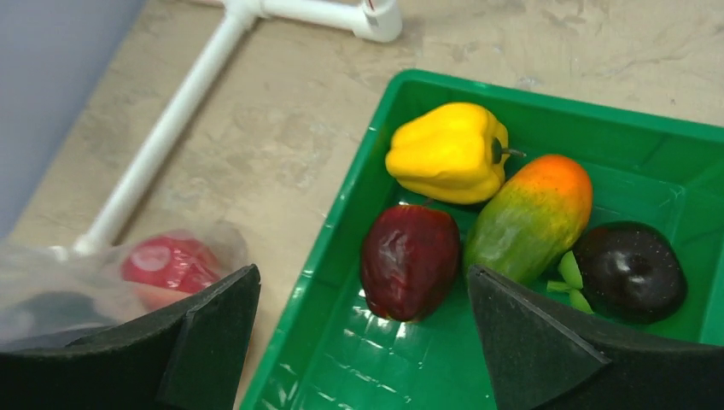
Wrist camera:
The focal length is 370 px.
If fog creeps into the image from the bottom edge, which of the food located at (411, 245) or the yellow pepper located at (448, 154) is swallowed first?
the food
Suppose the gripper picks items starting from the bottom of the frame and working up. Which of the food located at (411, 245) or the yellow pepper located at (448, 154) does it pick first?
the food
